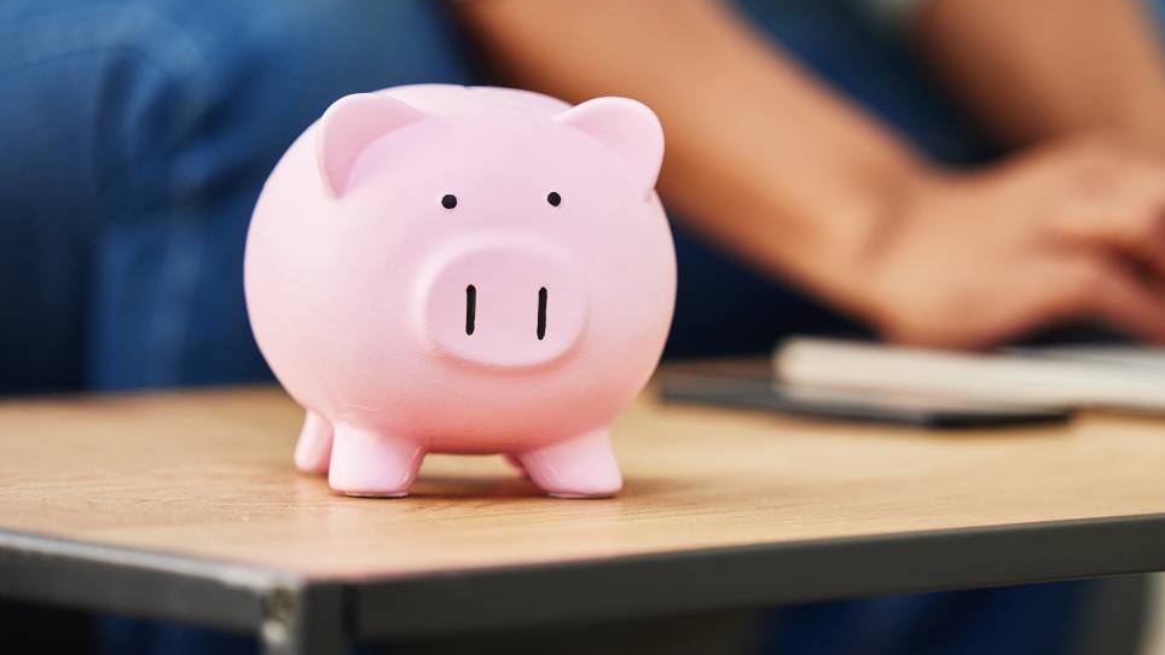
### If I'm looking through this camera, how far away is the pink piggy bank at pixel (463, 283), in cm?
approximately 74.7cm

### Of the spot at pixel (404, 155) and the spot at pixel (186, 25), which has the smaller depth?
the spot at pixel (404, 155)

### Depth of the spot at pixel (99, 125) from the viewer, in cm?
approximately 107.4cm

### Let me check the distance from the pink piggy bank at pixel (463, 283) to the spot at pixel (186, 25). Give it in cm.
approximately 36.8cm

